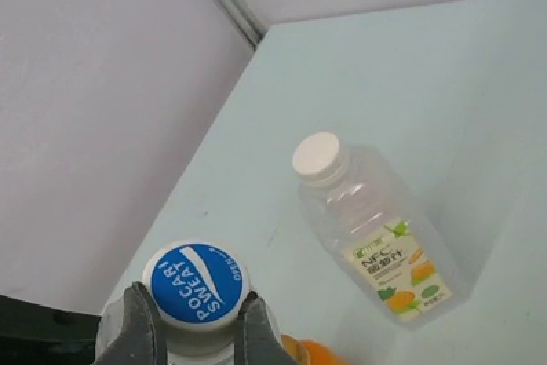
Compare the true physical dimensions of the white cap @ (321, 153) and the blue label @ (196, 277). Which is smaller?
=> blue label
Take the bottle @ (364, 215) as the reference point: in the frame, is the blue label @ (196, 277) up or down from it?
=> down
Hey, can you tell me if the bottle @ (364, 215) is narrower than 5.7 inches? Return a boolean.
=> true
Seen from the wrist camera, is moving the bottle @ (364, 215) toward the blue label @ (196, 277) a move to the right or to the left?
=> left
